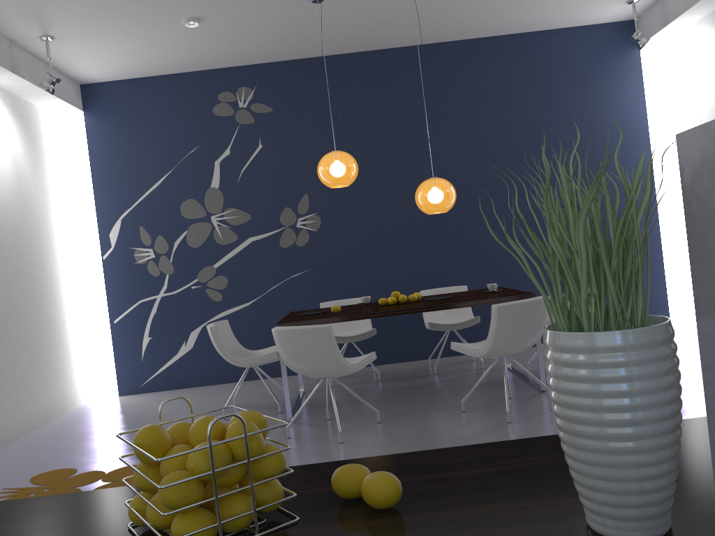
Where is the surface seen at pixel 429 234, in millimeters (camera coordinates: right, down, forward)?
(800, -378, 6921)

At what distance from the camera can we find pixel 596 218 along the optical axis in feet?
2.25

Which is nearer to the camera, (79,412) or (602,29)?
(79,412)

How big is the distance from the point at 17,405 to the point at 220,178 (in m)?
3.03

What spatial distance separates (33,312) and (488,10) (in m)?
5.29

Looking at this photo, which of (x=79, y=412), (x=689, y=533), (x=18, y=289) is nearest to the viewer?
(x=689, y=533)

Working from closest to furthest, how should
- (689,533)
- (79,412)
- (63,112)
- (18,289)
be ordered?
(689,533) → (18,289) → (79,412) → (63,112)

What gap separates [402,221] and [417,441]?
336 cm

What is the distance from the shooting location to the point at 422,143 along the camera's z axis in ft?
22.7

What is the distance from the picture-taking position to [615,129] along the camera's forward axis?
691 cm

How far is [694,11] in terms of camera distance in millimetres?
5971

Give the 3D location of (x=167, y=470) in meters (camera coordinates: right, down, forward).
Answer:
(-0.26, 0.28, 0.84)

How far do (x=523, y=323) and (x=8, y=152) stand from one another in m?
4.90

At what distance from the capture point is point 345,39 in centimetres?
645

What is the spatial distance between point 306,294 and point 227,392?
1.36 metres

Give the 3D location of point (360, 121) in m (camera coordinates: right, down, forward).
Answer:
(0.04, -1.63, 6.90)

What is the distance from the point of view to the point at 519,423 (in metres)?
4.12

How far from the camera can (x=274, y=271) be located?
6.91 m

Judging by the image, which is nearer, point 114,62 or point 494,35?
point 114,62

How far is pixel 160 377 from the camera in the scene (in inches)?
273

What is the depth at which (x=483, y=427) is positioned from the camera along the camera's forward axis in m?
4.12

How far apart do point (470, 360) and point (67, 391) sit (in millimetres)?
4203
